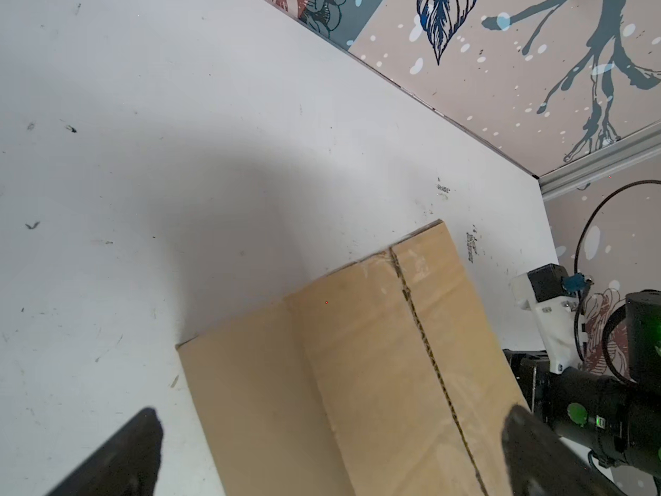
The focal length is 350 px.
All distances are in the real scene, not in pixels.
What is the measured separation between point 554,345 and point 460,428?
215mm

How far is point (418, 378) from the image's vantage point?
0.17 metres

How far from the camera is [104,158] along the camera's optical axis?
0.27 m

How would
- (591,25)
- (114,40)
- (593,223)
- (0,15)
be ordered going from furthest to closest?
(593,223)
(591,25)
(114,40)
(0,15)

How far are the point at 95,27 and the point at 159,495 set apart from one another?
344 millimetres

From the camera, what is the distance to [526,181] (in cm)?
72.7

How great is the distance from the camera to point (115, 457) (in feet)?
0.26

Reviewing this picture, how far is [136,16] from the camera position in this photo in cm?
32.0

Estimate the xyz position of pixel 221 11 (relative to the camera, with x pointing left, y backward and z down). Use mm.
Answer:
(123, -381, -249)

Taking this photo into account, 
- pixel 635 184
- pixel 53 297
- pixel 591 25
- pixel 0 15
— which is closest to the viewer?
pixel 53 297

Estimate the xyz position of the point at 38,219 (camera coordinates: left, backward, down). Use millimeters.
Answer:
(197, -239, -19)

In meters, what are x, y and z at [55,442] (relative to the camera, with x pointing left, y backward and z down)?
(0.161, -0.218, 0.106)

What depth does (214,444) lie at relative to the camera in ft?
0.83

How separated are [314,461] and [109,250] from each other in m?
0.20

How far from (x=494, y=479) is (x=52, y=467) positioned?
0.24m

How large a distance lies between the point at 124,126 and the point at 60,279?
4.87 inches

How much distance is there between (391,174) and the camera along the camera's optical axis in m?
0.48

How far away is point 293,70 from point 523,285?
0.34 metres

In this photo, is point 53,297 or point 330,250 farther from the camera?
point 330,250

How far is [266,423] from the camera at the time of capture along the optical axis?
0.597ft

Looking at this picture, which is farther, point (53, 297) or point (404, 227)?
point (404, 227)

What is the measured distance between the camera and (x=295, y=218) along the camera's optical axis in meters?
0.36

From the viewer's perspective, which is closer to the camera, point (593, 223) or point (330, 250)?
point (330, 250)
